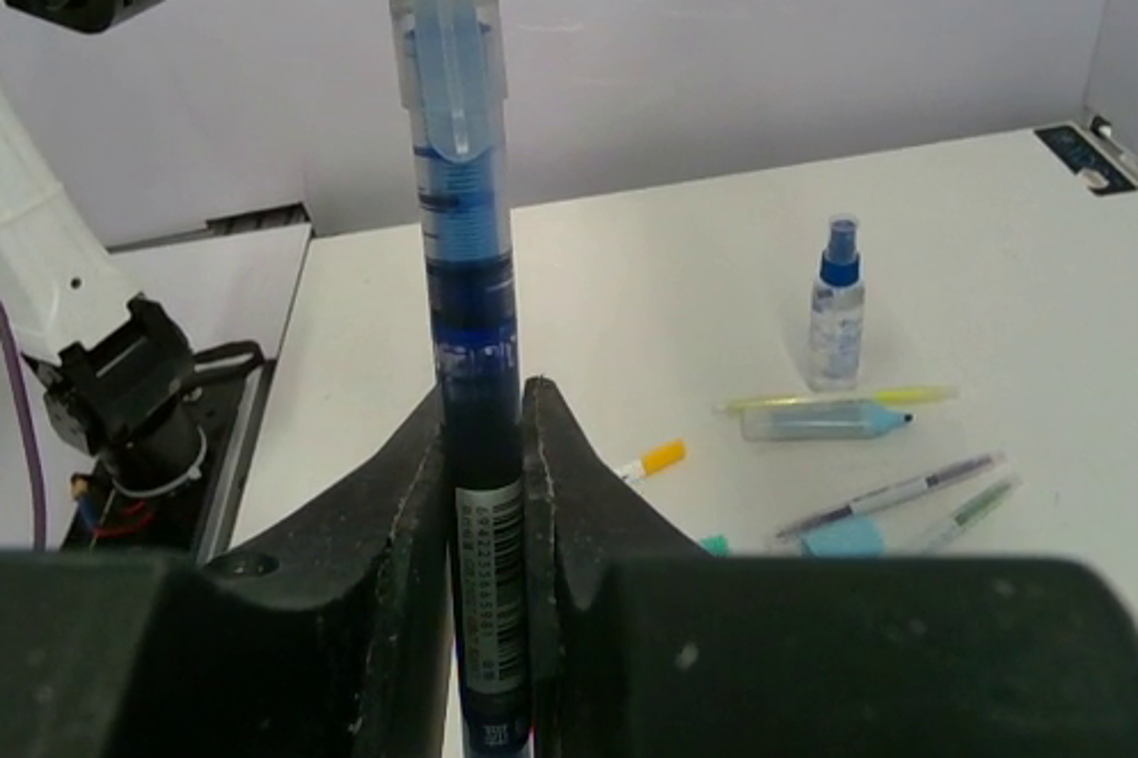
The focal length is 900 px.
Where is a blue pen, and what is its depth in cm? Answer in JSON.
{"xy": [859, 417], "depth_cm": 56.0}
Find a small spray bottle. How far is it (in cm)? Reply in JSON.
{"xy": [839, 294], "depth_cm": 53.9}
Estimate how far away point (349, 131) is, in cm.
81.9
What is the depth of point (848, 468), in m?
0.545
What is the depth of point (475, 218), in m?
0.091
